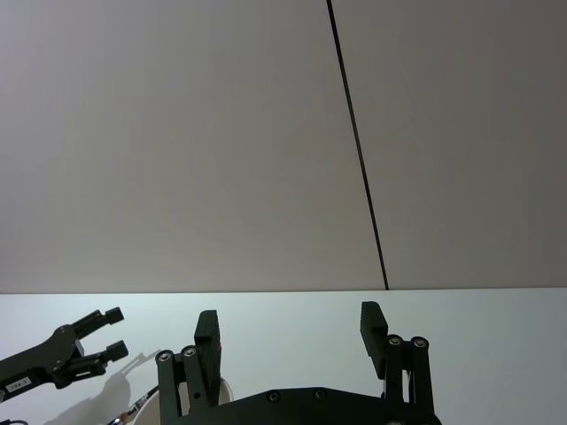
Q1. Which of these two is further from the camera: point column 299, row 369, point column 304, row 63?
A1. Point column 299, row 369

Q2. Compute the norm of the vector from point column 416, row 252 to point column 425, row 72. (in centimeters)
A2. About 22.6 centimetres

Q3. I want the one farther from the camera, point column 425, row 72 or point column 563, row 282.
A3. Point column 563, row 282

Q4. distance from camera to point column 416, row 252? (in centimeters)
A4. About 45.4 centimetres

